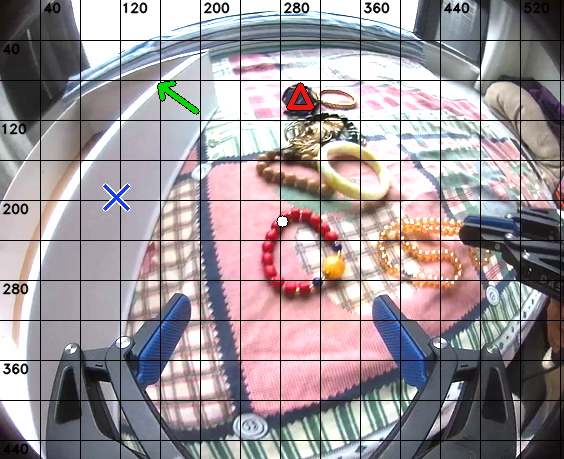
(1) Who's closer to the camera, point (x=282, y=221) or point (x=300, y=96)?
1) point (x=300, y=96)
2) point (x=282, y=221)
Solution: 2
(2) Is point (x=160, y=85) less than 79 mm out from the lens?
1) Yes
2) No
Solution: 2
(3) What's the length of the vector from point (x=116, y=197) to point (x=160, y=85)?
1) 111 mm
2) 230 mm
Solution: 1
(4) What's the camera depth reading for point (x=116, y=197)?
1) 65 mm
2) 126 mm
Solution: 2
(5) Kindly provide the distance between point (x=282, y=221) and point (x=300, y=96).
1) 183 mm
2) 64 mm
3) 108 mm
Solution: 1
